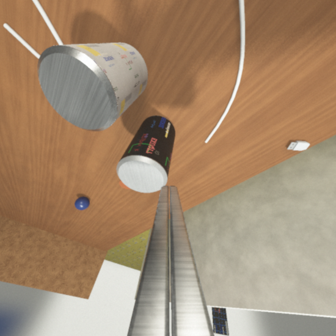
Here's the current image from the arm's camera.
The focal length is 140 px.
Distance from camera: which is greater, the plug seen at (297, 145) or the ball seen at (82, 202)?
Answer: the ball
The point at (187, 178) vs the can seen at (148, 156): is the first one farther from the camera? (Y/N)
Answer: Y
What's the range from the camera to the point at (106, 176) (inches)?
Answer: approx. 14.8 in
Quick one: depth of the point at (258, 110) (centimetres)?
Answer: approx. 21.7 cm
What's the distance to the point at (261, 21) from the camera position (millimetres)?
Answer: approx. 156 mm
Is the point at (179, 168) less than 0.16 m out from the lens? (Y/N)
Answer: N
